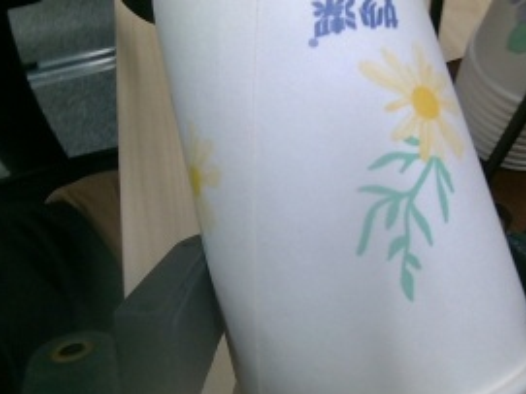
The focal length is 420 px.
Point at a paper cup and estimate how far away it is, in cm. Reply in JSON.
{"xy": [391, 344], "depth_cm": 5.6}
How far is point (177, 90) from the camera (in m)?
0.068
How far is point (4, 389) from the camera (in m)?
0.232
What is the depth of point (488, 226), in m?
0.063
